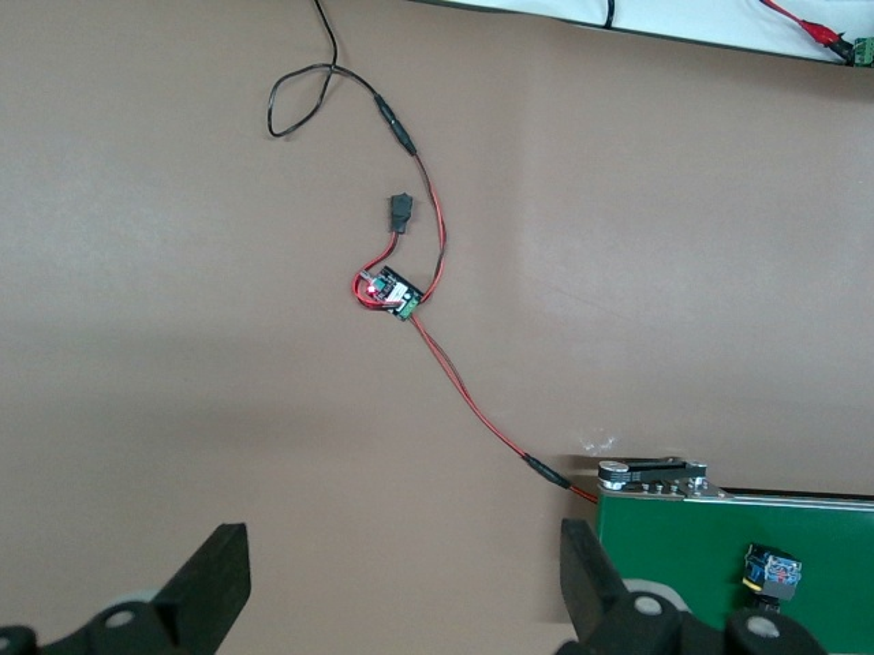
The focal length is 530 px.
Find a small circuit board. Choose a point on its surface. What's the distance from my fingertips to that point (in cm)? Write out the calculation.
Where the fingertips would meet: at (408, 533), depth ≈ 16.4 cm
Small circuit board: at (387, 287), depth ≈ 52.7 cm
Ahead = object depth - fingertip depth = 52.7 - 16.4 = 36.3 cm
Right of the fingertips ≈ -4.4 cm
Down from the fingertips ≈ -10.8 cm
Distance = √(ahead² + right² + down²) = √(36.3² + (-4.4)² + (-10.8)²) = 38.1 cm
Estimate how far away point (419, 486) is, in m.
0.554
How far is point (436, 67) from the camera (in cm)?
52.3
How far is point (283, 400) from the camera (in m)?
0.537
